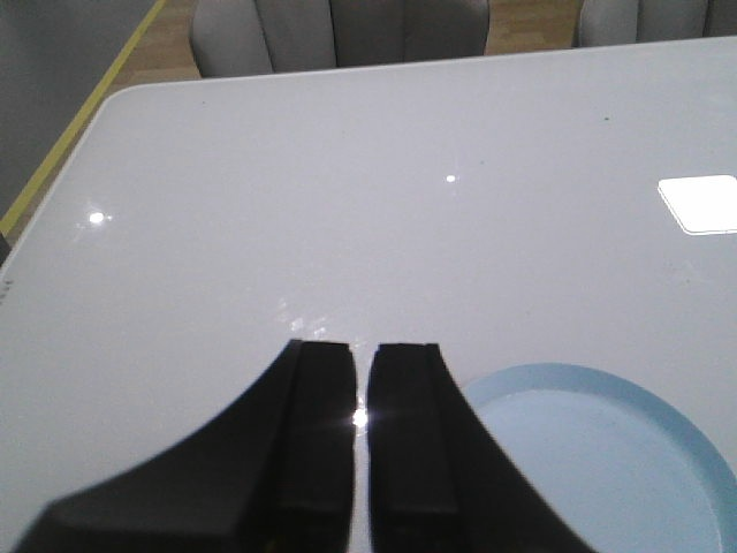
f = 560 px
**Question:** From the camera, how far is the spot at [527, 89]? Use cm. Roughly is fine.
**Answer:** 71

**Question:** depth check: the spot at [556, 213] beyond the spot at [610, 439]? True or false?
**Answer:** True.

**Question:** how far the spot at [253, 363] from the spot at [645, 403]
Use cm. Roughly is fine.
**Answer:** 28

**Question:** I want to know how far the spot at [537, 487] is from the spot at [527, 89]. Use cm. Roughly is fine.
**Answer:** 50

**Question:** What is the distance between the camera and the spot at [253, 363]? Use cm. Roughly is fine.
**Answer:** 44

**Question:** Is it the case that the spot at [645, 403] is closer to the camera than the spot at [88, 134]? True or false?
**Answer:** True.

